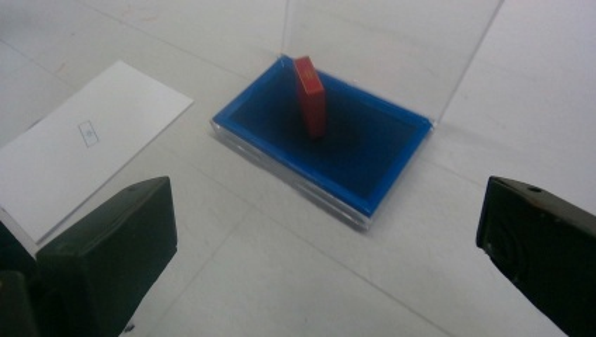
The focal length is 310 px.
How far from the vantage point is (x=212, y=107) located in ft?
0.83

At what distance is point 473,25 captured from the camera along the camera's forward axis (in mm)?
195

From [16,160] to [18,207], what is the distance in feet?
0.16

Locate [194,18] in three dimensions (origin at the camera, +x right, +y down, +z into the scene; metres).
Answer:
(-0.111, -0.161, 0.327)

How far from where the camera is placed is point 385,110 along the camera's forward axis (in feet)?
0.70

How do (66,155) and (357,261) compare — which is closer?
(357,261)

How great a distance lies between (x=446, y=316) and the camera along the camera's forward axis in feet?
0.52

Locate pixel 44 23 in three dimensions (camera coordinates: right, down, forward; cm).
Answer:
(-29.1, -16.7, 35.0)

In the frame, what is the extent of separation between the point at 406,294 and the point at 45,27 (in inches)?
17.76

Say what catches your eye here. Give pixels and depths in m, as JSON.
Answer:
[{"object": "red block", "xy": [309, 94], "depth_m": 0.173}, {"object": "white sheet", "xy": [85, 139], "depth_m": 0.247}, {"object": "blue tray", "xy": [373, 190], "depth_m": 0.184}, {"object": "box", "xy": [331, 148], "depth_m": 0.202}]

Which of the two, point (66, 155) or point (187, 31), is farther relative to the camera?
point (187, 31)

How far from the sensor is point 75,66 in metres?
0.30

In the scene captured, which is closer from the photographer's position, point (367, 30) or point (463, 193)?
point (463, 193)

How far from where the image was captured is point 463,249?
0.18 metres

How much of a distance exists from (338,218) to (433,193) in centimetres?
6.4

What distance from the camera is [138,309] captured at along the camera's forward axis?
173 mm

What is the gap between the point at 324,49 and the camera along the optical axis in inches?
10.78

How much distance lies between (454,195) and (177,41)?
11.36 inches
